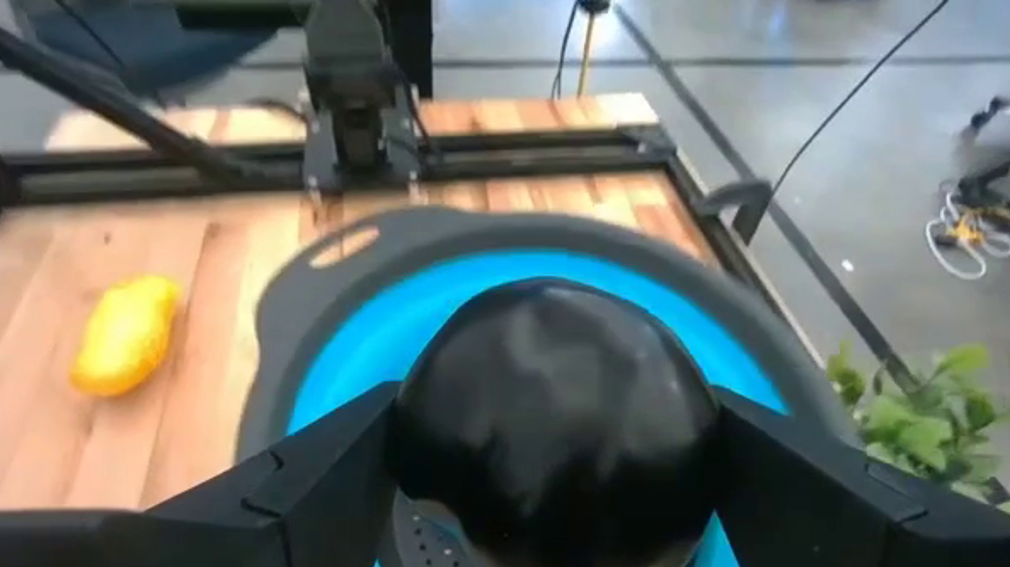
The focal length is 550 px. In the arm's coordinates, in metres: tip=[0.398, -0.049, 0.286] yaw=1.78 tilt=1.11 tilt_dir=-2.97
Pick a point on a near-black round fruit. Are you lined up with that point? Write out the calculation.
Near-black round fruit: pixel (554, 424)
Where the gripper would land if lowered straight down: (560, 404)
Offset right in the image ≈ -0.006 m
Offset up in the image ≈ -0.018 m
Image right, in the arm's axes = (cos(yaw), sin(yaw)) = (cos(1.78), sin(1.78)) = (-0.208, 0.978)
Image up, in the arm's axes = (-sin(yaw), cos(yaw)) = (-0.978, -0.208)
Move = offset right × image right + offset up × image up = -0.006 × (-0.208, 0.978) + (-0.018) × (-0.978, -0.208) = (0.019, -0.002) m
Target = tip + move = (0.398, -0.049) + (0.019, -0.002) = (0.417, -0.051) m
Distance to move = √(0.019² + (-0.002)²) = 0.019 m
Lined up (within 0.02 m)? 0.019 < 0.02, so yes
